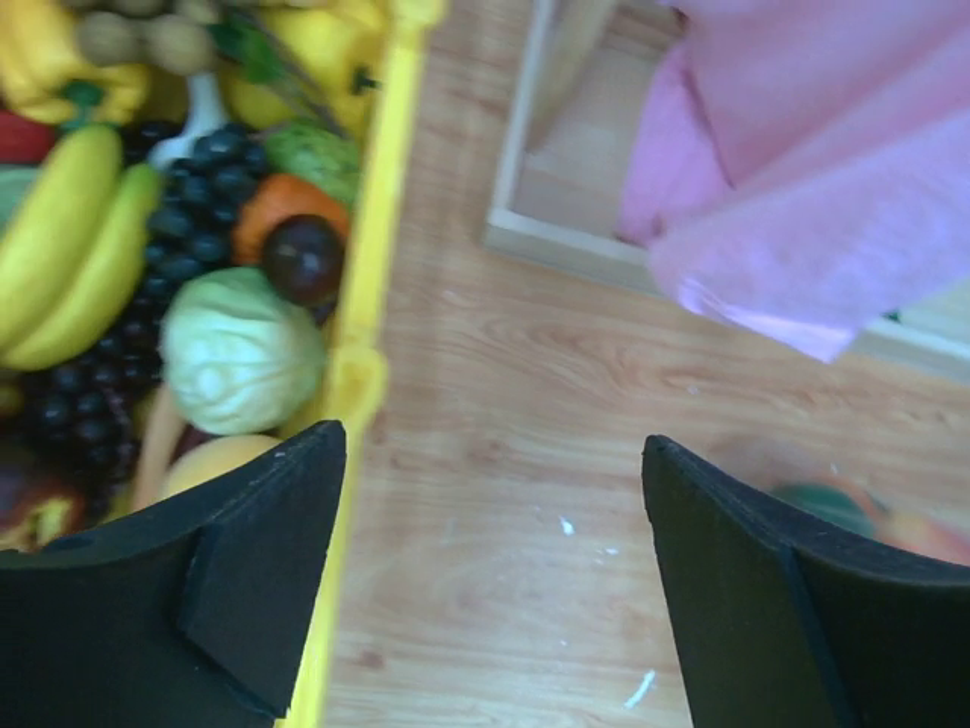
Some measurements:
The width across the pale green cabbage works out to 8.6 cm.
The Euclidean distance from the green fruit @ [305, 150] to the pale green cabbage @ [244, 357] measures 15.3 cm.
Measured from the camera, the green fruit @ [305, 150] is 38.6 cm away.
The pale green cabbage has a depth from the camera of 31.7 cm.
